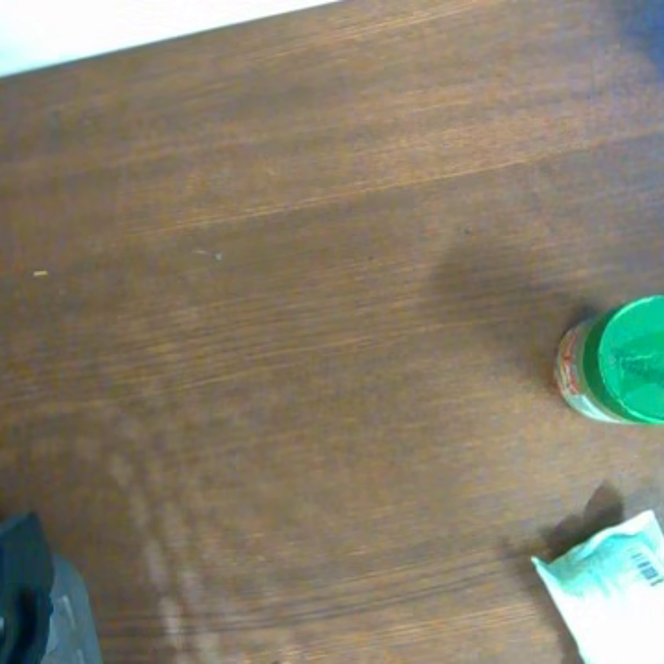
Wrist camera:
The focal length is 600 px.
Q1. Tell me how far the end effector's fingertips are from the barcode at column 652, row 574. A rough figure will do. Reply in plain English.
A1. From the end effector fingertips to the barcode at column 652, row 574 it is 12in.

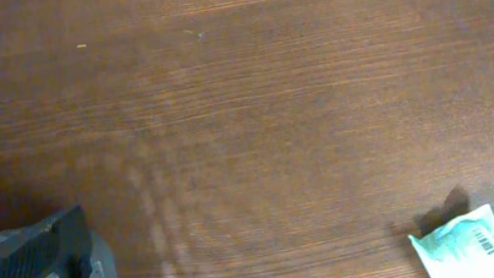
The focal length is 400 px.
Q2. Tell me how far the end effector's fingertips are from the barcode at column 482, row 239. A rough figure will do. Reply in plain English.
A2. From the end effector fingertips to the barcode at column 482, row 239 it is 12in.

